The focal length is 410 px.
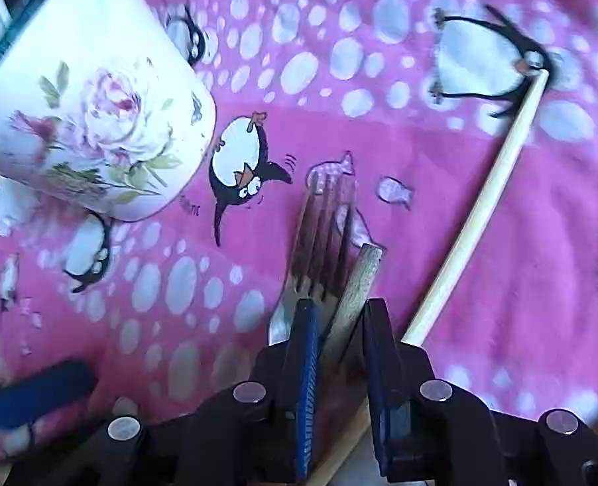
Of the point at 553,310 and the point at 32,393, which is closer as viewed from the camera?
the point at 553,310

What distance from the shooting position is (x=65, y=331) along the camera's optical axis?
200 mm

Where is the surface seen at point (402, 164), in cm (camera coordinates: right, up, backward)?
(3.6, 2.7, -13.9)

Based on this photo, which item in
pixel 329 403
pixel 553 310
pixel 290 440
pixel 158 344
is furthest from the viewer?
pixel 158 344

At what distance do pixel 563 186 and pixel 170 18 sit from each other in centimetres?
25.8

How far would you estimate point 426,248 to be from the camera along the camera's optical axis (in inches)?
4.93

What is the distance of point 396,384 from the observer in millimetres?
83

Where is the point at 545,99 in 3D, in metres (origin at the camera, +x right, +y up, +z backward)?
(0.086, 0.049, -0.119)

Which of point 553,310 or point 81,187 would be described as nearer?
point 553,310

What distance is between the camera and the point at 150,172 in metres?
0.177

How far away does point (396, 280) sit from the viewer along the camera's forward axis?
126 mm

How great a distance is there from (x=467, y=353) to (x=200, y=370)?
3.83 inches

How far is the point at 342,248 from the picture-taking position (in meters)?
0.139

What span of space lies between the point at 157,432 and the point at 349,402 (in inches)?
2.54

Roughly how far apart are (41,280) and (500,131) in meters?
0.269

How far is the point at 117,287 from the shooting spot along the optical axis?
0.190 meters

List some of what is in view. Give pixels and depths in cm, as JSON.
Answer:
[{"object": "floral cup", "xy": [88, 109], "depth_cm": 13.5}, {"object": "pale chopstick", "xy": [486, 203], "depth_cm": 11.8}, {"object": "flat wooden stick", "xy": [358, 289], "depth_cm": 12.5}]

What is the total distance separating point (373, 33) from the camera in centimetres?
16.5
